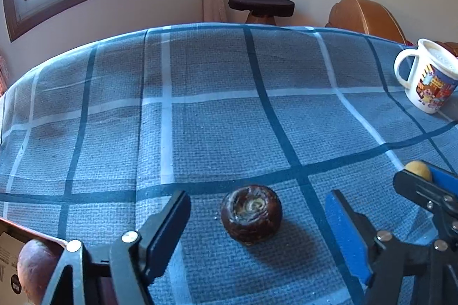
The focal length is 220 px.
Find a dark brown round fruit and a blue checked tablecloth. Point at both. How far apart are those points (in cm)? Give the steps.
Dark brown round fruit: at (251, 218), depth ≈ 11.4 cm
Blue checked tablecloth: at (228, 114), depth ≈ 21.1 cm
Difference in the image plane ≈ 7.3 cm
Depth difference = 21.1 − 11.4 = 9.7 cm
Straight-line distance = √(difference in the image plane² + depth difference²) = √(7.3² + 9.7²) = 12.1 cm
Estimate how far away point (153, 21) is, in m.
1.30
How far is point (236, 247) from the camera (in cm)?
12.5
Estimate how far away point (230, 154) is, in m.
0.18
